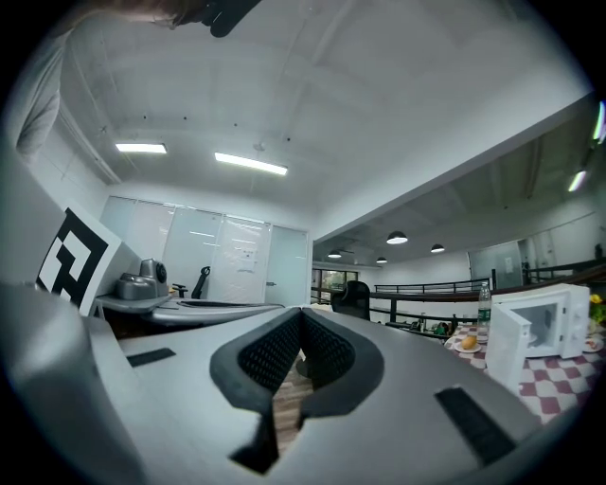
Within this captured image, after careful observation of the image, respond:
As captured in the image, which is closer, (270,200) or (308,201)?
(270,200)

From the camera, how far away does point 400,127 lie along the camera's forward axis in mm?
1539

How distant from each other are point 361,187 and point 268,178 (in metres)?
2.211

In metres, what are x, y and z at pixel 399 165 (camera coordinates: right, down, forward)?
(1.301, -1.038, 1.601)

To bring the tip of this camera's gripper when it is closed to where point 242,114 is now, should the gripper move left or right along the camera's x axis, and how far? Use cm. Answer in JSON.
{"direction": "left", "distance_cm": 106.6}

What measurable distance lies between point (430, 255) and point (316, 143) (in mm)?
6050

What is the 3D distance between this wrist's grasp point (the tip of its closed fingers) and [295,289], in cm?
323.7

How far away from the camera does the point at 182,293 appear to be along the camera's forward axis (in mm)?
1801

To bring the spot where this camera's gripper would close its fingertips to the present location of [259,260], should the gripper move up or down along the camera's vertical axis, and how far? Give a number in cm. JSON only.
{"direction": "down", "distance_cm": 37.1}

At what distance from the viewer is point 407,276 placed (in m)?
5.653

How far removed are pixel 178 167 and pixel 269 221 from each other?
9.091 feet

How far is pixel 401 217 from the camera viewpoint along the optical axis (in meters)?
4.343

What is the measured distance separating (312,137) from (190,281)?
3.672 metres

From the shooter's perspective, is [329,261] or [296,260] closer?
[296,260]

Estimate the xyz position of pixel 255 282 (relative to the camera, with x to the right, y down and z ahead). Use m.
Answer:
(-1.011, 0.865, 2.824)

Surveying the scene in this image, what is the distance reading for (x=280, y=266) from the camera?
3.155 meters

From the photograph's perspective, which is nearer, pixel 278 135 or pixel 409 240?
pixel 278 135

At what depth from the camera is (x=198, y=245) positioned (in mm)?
2521

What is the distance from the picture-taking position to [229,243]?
9.188 ft

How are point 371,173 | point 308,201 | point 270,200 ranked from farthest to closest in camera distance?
point 308,201 > point 270,200 > point 371,173

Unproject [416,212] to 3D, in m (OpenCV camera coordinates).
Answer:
(3.696, -0.942, 3.942)

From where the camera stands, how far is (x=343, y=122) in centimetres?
206.1

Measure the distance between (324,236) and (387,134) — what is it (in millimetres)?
2351

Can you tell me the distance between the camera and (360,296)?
124.1 centimetres

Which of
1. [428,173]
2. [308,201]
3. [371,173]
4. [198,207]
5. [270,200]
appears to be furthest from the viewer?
[308,201]

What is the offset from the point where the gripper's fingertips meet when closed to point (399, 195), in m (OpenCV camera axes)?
(1.209, -0.629, 1.455)

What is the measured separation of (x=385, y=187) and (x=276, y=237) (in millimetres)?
2427
